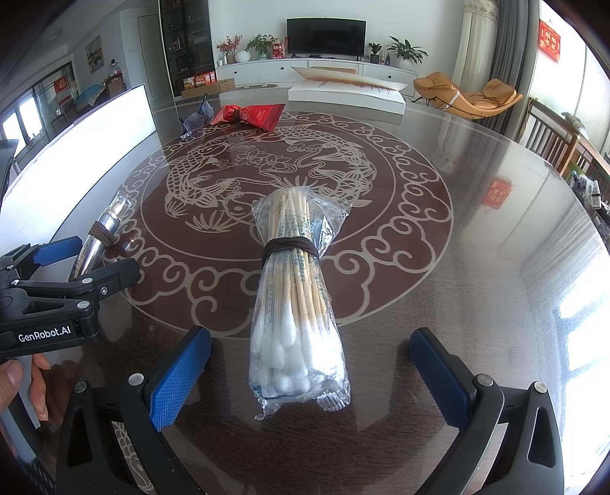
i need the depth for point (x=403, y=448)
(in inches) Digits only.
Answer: 3.1
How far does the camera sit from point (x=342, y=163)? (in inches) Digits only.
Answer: 8.3
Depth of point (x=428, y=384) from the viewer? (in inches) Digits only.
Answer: 3.3
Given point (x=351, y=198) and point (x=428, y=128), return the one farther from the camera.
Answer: point (x=428, y=128)
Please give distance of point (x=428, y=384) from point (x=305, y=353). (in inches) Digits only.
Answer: 2.3
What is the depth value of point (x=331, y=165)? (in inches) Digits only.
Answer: 8.2
